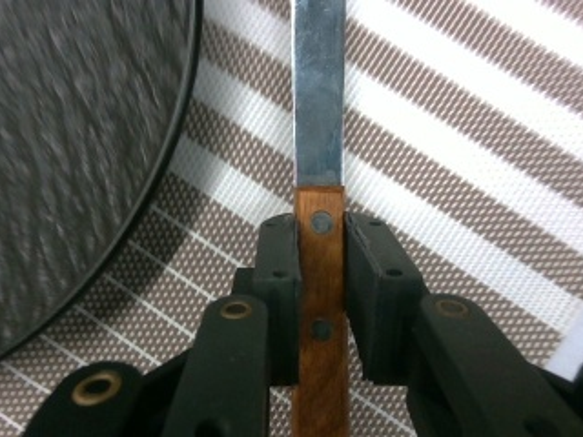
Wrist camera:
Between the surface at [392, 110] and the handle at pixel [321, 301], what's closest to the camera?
the handle at pixel [321, 301]
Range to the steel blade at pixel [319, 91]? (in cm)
approx. 9.9 centimeters
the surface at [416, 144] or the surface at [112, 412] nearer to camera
the surface at [112, 412]
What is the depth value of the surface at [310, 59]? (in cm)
approx. 9.9 centimeters
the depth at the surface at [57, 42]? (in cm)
approx. 11.9 centimeters
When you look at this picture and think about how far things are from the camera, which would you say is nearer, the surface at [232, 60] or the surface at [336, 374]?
the surface at [336, 374]
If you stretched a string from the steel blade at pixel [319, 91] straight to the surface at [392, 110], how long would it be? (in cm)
approx. 3.5 centimeters
